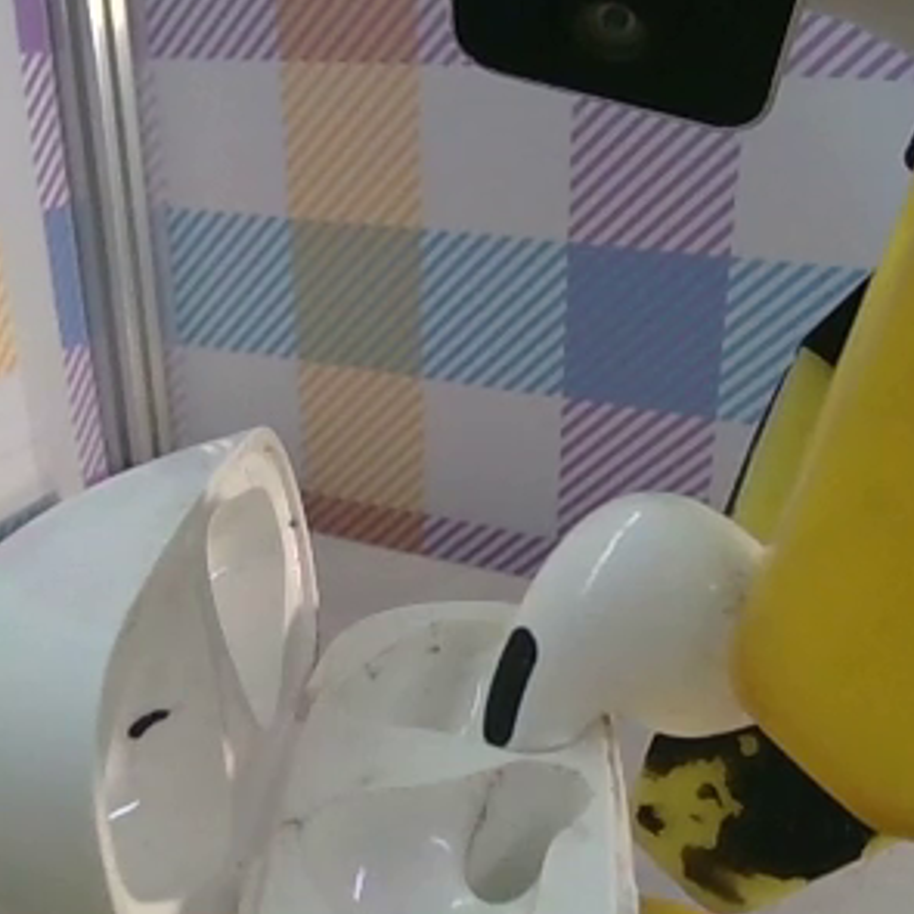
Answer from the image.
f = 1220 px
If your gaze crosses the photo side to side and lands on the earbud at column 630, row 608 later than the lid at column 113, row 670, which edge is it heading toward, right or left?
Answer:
right
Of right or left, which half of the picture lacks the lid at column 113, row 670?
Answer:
right
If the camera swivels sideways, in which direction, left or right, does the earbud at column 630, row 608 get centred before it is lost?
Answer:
right
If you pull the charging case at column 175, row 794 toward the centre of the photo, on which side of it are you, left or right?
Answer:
right
